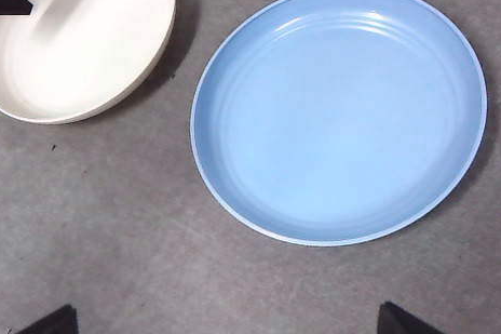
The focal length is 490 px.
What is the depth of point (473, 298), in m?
0.298
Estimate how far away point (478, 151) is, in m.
0.325
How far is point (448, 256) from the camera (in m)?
0.310
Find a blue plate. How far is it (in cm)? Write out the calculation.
Position in the image: (338, 122)
Edge pixels: (192, 115), (485, 115)
Apparent size = 485 − 192 = 293 px
Physical size ≈ 19.7 cm
Depth = focal length × physical size ÷ apparent size = 490 × 19.7 ÷ 293 = 32.9 cm
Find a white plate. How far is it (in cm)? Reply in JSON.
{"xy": [59, 64], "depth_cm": 44.5}
